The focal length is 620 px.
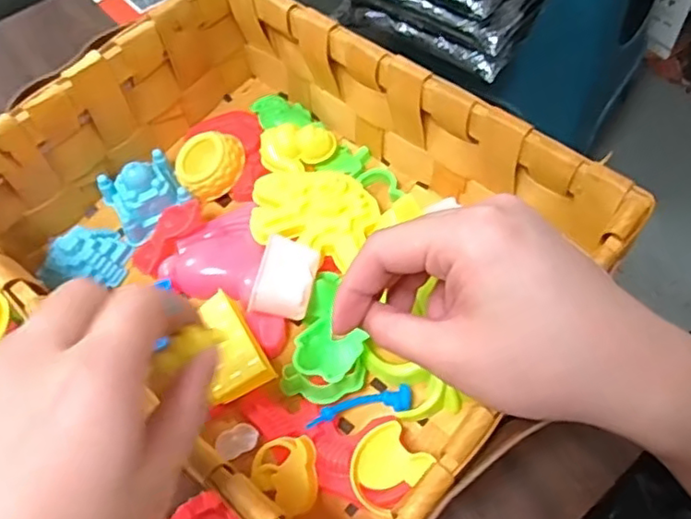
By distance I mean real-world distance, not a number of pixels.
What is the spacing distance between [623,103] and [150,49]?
1208 mm

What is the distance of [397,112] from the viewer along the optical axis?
0.387m

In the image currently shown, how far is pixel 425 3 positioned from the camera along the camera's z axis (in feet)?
2.894

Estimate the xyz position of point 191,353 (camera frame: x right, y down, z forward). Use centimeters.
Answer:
(-5.7, 3.5, 23.4)

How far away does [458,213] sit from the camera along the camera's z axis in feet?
0.762

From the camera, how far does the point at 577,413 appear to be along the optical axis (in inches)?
8.95

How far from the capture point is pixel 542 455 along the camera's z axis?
1.081 feet

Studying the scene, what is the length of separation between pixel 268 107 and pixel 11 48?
0.252m

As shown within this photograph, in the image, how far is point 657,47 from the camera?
1250mm

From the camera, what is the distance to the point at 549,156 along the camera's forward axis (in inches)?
12.63

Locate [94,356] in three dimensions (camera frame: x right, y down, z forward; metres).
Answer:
(-0.073, 0.028, 0.186)

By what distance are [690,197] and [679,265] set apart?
15.6 centimetres

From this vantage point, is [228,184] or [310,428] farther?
[228,184]

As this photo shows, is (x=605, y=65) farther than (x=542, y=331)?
Yes

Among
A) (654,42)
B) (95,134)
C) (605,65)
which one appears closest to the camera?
(95,134)

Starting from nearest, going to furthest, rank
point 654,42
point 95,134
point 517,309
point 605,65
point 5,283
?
point 517,309 < point 5,283 < point 95,134 < point 605,65 < point 654,42

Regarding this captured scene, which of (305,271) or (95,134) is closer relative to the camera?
(305,271)

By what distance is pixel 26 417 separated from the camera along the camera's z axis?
0.171 metres

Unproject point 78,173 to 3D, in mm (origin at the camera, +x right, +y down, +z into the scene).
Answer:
(-175, -57, 421)

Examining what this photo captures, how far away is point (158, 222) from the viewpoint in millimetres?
421

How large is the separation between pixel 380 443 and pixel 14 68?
1.454ft

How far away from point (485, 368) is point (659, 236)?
1.329m

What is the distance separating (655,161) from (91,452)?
142.4cm
